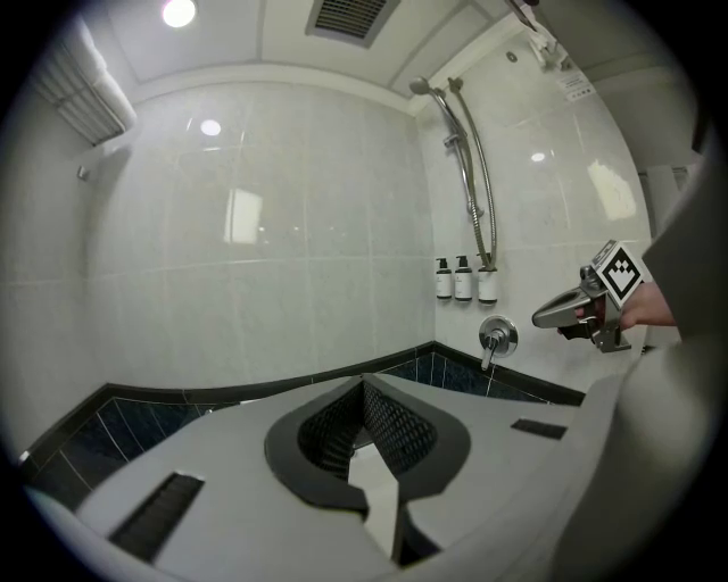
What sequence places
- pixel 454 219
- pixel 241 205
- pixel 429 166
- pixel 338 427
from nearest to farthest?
pixel 338 427 < pixel 241 205 < pixel 454 219 < pixel 429 166

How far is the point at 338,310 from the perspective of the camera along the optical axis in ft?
1.926

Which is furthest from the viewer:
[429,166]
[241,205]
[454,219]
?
[429,166]

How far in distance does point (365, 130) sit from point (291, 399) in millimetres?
903

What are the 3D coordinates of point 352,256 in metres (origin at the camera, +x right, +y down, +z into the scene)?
(-0.028, -0.111, 0.597)

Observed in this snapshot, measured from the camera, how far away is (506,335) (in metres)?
0.461

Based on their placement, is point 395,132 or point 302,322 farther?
point 395,132

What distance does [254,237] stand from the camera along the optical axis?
1.527ft

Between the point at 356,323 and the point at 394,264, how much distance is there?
10.74 inches

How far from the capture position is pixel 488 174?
454 mm

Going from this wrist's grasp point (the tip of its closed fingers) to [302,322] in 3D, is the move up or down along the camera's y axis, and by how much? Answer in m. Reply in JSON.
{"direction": "down", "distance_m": 0.059}

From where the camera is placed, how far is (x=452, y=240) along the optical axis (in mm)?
655

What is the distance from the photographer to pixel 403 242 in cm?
68.3

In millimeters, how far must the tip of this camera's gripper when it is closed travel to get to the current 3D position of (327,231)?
522

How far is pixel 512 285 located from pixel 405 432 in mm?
610

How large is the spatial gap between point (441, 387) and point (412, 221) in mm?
811

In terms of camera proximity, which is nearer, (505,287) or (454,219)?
(505,287)

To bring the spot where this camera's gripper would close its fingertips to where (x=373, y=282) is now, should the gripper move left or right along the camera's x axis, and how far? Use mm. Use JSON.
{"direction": "right", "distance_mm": 43}

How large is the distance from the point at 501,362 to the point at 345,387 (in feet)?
2.201

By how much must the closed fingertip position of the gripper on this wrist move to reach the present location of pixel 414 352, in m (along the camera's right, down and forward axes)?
(0.242, 0.246, 0.629)

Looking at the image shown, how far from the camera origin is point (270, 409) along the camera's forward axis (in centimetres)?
6.4

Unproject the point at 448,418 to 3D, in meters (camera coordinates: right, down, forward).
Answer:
(0.035, 0.053, 0.054)

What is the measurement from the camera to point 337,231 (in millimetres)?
571

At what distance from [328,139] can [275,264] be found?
517 millimetres

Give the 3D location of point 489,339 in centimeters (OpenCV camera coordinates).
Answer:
(43.4, 17.3, 48.3)

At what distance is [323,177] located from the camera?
53.8cm
